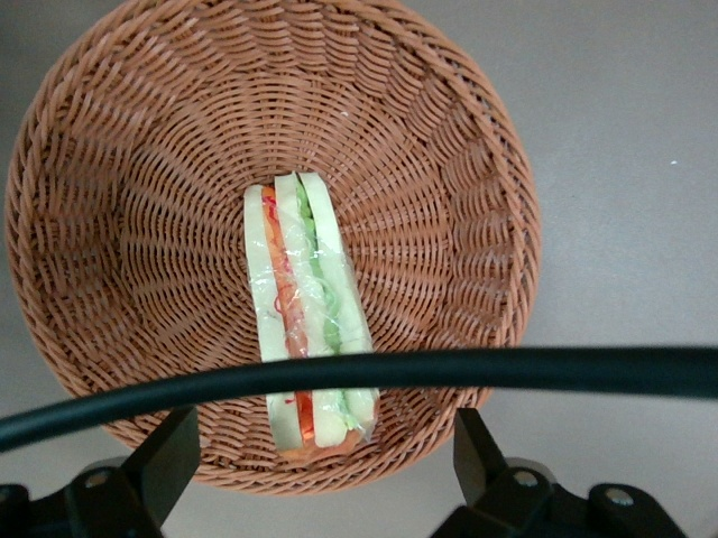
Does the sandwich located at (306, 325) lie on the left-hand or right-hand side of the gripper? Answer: left
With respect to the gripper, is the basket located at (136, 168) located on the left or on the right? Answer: left
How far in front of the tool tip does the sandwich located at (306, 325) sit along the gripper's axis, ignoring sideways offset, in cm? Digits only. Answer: 4.2
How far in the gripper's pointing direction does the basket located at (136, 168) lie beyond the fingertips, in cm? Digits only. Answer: 12.4
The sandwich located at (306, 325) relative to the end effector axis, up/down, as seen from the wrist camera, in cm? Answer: up 2.2
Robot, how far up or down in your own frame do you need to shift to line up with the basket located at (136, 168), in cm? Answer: up 9.9
